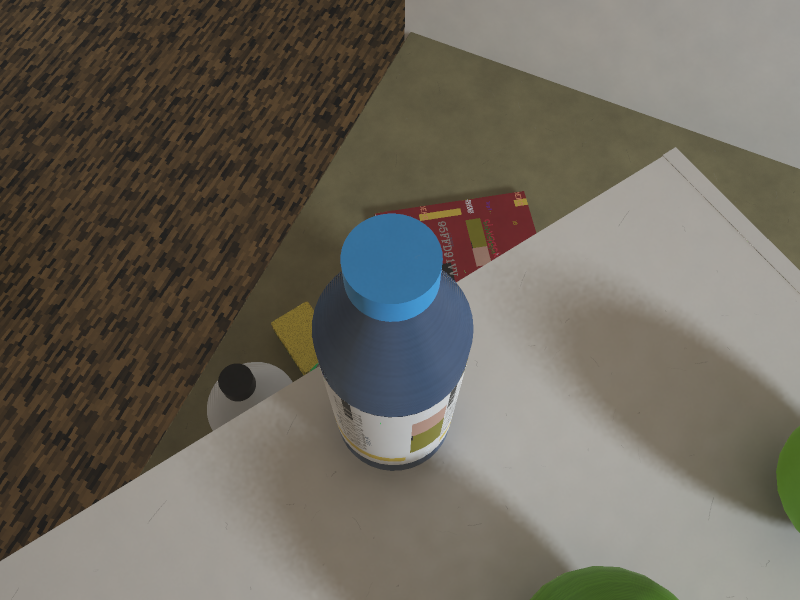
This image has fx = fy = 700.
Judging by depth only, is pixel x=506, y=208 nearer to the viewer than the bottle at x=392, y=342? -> No
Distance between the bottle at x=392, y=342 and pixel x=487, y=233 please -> Close to 80.5 centimeters.
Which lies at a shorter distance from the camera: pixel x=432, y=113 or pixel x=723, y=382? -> Pixel x=723, y=382 is the nearer one.
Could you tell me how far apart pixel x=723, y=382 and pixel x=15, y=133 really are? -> 205.4 centimeters
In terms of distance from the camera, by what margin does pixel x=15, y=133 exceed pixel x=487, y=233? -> 92.7 centimeters.
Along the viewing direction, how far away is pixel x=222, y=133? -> 194.0 centimeters from the camera.
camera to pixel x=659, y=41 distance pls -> Pixel x=659, y=41 sits about 99.4 centimeters away.
